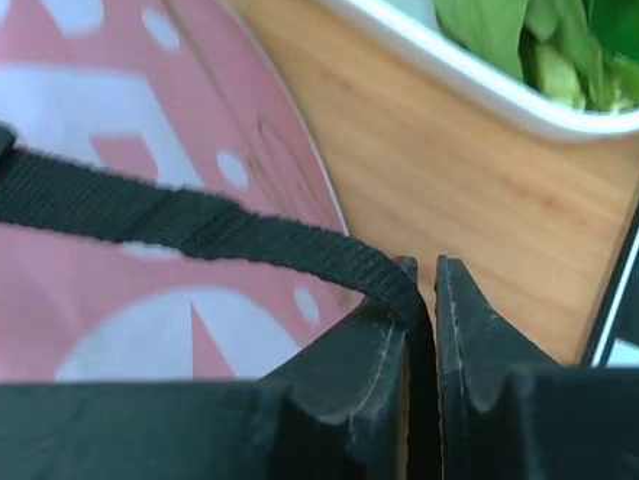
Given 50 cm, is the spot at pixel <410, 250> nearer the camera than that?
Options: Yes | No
Yes
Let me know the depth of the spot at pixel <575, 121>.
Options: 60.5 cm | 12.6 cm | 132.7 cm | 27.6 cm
27.6 cm
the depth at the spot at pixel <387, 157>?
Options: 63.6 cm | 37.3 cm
37.3 cm
